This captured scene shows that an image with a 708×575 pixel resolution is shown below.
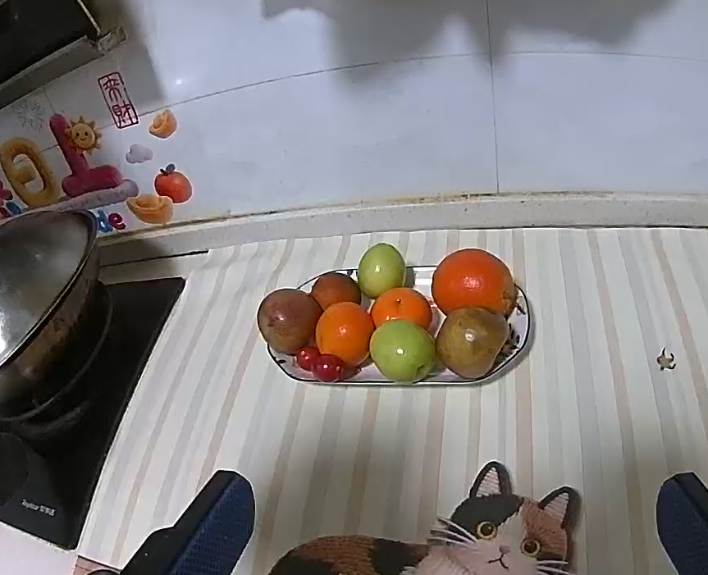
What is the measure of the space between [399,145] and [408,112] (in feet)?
0.152

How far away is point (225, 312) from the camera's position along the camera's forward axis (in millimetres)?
640

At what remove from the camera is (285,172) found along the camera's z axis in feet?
2.134

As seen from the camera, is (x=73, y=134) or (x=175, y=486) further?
(x=73, y=134)

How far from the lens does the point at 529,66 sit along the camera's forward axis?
486 mm

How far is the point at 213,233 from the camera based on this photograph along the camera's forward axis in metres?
0.731

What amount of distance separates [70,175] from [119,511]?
1.692 feet

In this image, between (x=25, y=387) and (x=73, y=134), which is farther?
(x=73, y=134)

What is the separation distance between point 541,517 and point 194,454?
1.146 feet

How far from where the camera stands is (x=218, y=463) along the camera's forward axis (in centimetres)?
48.1

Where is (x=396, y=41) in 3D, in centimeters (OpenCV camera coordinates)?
(3.5, -26.4, 49.8)

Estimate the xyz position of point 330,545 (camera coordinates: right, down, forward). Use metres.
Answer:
(-0.028, 0.217, 0.392)

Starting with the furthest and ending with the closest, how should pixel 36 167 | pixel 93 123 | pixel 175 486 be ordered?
pixel 36 167, pixel 93 123, pixel 175 486

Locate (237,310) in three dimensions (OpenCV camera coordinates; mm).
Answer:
(-150, 27, 636)

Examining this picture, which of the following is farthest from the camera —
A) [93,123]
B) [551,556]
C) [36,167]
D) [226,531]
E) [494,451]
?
[36,167]

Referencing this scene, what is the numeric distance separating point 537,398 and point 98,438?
501 millimetres

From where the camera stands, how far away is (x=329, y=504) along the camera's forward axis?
1.383ft

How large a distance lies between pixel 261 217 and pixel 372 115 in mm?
224

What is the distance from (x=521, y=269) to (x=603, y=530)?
318mm

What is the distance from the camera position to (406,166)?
2.010 feet

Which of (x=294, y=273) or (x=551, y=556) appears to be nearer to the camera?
(x=551, y=556)

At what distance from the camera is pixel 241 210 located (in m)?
0.711

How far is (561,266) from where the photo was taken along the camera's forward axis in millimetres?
558
